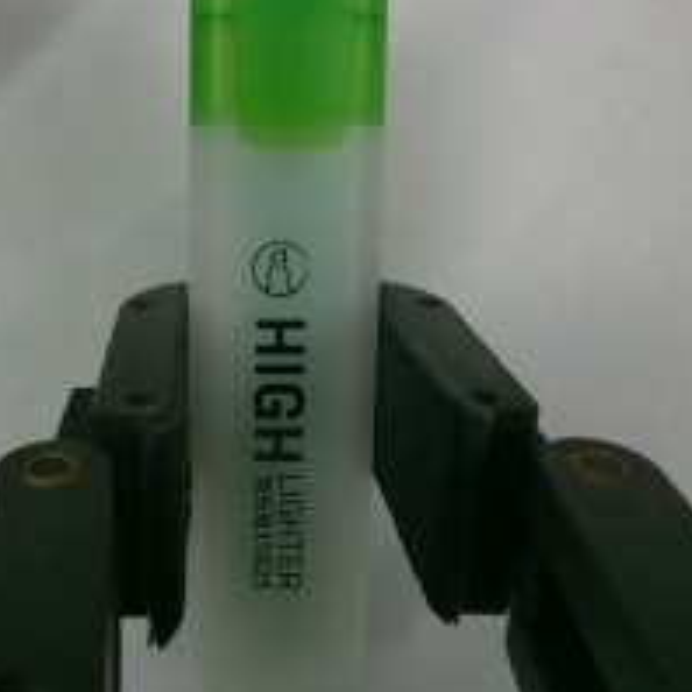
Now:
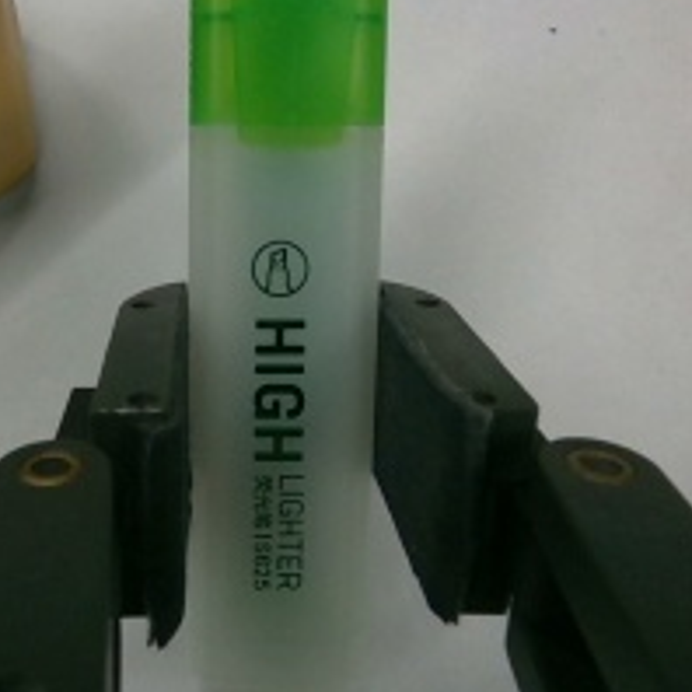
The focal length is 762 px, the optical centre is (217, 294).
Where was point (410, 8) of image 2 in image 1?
out of view
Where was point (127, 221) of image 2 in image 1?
[47, 77]
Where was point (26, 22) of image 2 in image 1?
out of view
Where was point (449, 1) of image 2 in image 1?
out of view
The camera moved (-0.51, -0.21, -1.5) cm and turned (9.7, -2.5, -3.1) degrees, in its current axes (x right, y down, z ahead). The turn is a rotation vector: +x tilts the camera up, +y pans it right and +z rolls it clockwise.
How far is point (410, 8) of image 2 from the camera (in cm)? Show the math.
Match in image 1: out of view, so can't triangulate
Depth: about 18.5 cm
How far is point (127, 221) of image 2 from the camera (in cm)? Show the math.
Match in image 1: (47, 77)
Lens distortion: small
Corrected for the turn = (47, 77) rotated by (-9.7, 2.5, 3.1) degrees = (95, 205)
Shift in x = 95 - 127 = -32 px
Pixels from centre = 95 - 217 = -122 px
Depth = (focal length * move right - pixels from centre * move ahead) / shift = (762 * (-0.51) - (-122) * (-1.5)) / (-32) = (-388.62 - 183) / (-32) = -571.62 / (-32) = 17.9 cm
